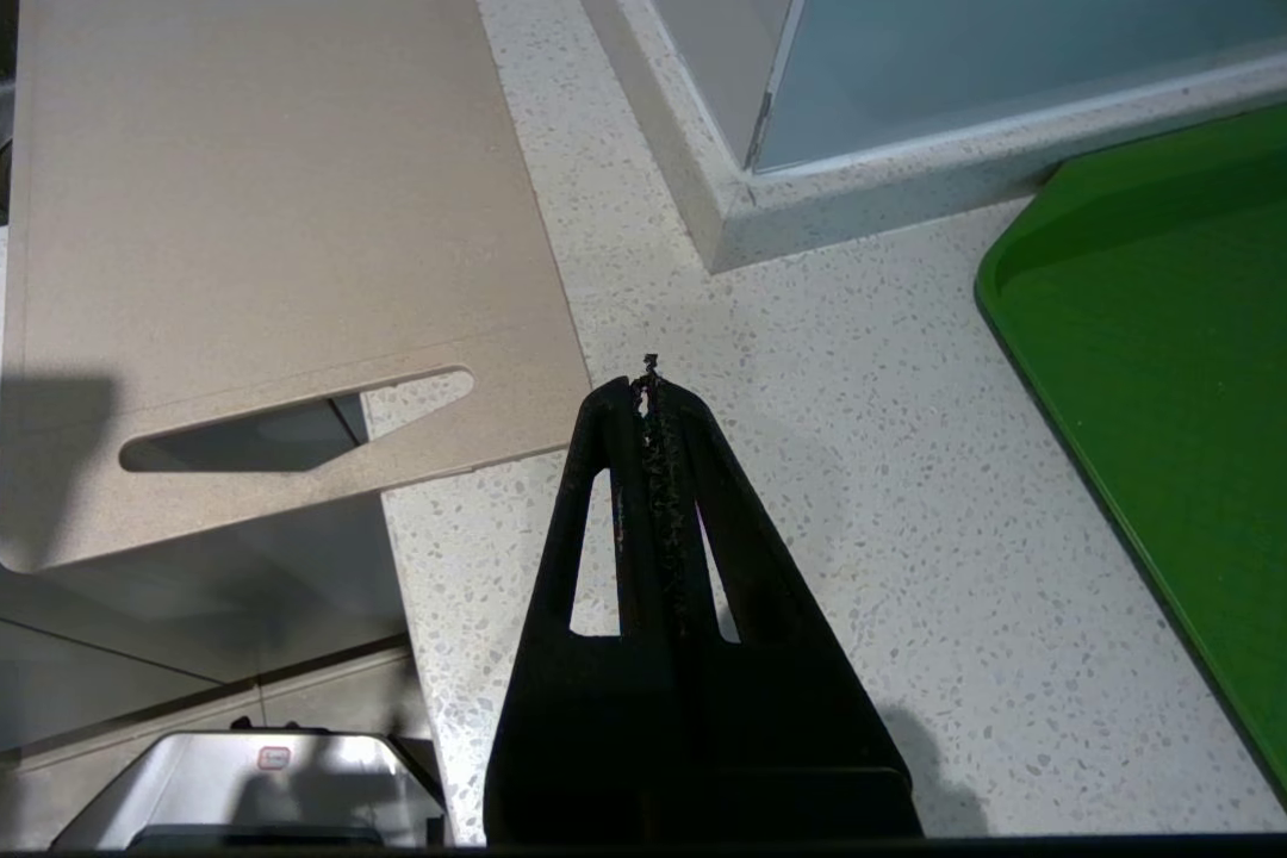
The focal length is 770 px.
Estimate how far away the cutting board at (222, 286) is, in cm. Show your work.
True size ≈ 24.0 cm
Edge pixels: (8, 286), (560, 286)
Size in pixels = 560 − 8 = 552 px
Distance from the camera = focal length × true size ÷ size in pixels = 770 × 24.0 ÷ 552 = 33.5 cm
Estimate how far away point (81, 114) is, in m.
0.359
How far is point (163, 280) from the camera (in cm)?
33.2
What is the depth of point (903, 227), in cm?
36.6
